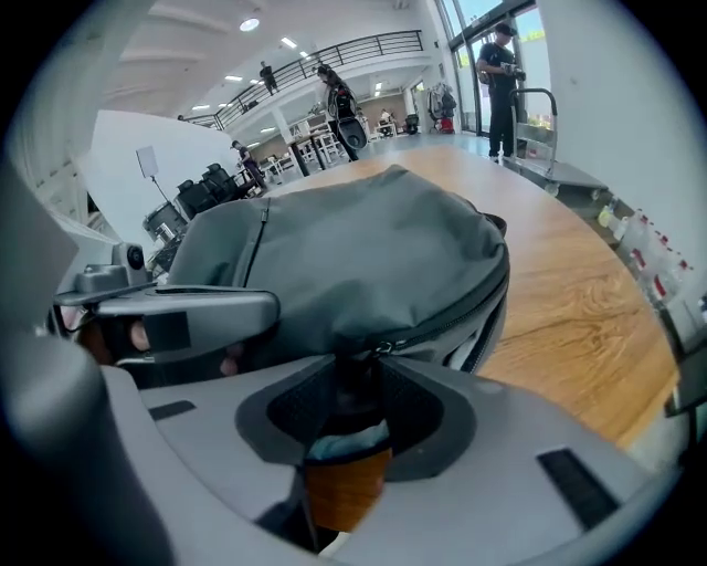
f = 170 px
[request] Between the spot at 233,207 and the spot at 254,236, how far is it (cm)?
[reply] ~6cm
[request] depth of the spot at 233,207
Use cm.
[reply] Its depth is about 18cm.
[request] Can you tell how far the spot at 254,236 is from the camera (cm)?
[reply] 18cm, roughly.
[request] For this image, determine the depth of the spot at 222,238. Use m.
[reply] Estimated at 0.17m.
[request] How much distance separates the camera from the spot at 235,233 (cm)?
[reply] Somewhere near 18cm.
